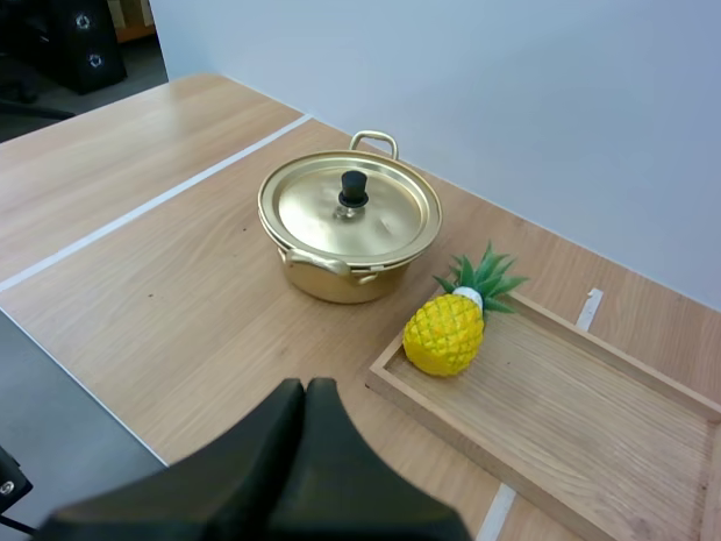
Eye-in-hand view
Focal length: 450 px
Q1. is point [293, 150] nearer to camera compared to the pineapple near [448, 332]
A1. no

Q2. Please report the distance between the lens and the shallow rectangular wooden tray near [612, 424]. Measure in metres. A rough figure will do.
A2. I'd say 0.36 m.

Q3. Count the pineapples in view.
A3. One pineapple.

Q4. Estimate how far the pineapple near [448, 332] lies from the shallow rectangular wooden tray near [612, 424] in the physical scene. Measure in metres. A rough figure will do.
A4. About 0.16 m.

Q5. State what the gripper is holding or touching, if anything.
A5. The gripper isn't holding anything.

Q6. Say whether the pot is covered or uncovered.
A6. Covered with its lid.

